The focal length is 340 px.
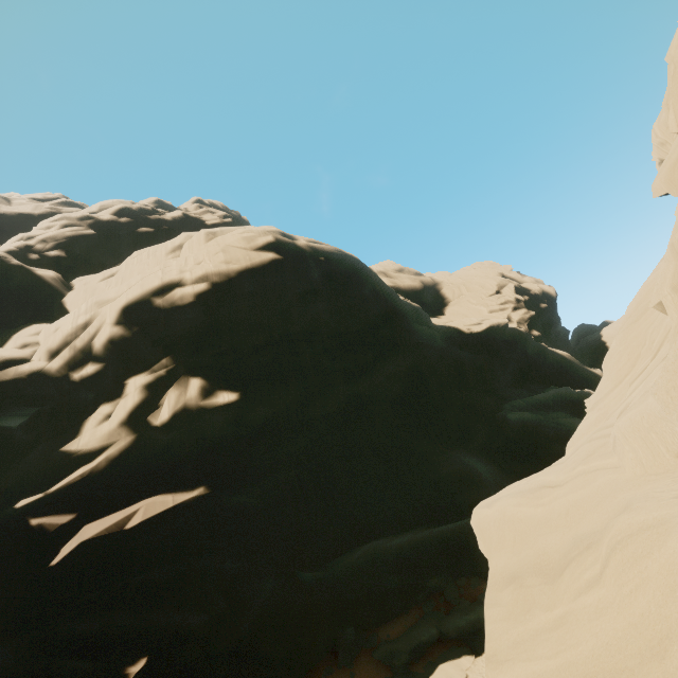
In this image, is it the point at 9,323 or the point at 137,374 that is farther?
the point at 9,323

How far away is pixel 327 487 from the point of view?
2436 cm

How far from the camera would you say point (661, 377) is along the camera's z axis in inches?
161

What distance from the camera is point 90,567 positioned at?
58.0 feet

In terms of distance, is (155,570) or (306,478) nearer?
(155,570)

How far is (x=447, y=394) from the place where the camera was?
3625 cm

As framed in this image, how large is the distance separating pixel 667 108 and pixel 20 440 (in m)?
38.6

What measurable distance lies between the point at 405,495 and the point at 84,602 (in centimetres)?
1946

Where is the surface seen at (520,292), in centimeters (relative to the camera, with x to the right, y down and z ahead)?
(3480, -883, 6494)

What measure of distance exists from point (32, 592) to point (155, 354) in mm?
14477

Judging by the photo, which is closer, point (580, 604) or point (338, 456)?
point (580, 604)

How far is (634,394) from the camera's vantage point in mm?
7598

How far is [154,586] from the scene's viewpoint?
62.5ft

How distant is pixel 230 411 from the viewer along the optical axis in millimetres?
23750

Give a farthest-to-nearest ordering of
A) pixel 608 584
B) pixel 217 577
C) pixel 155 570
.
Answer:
pixel 217 577 > pixel 155 570 > pixel 608 584

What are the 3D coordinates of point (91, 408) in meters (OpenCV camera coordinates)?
(-17.76, 4.98, 24.34)

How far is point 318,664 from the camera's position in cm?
2016

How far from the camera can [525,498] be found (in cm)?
943

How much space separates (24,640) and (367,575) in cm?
1836

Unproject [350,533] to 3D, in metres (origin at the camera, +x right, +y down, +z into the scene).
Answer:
(0.72, 12.63, 22.03)

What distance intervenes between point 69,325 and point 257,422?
16386 mm

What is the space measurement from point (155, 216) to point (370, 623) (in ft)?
178

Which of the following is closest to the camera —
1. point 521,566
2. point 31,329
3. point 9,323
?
point 521,566
